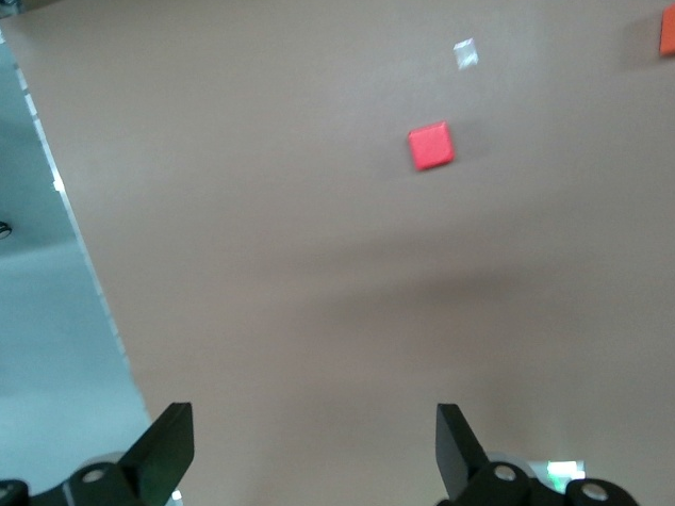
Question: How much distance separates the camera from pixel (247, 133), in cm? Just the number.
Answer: 60.9

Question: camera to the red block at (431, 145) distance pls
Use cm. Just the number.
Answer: 51.6

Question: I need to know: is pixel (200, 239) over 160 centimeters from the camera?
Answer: nope

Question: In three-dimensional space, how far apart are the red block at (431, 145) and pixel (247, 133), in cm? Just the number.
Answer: 27.0

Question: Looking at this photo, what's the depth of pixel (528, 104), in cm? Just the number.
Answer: 52.6

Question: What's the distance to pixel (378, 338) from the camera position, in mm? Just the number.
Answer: 654

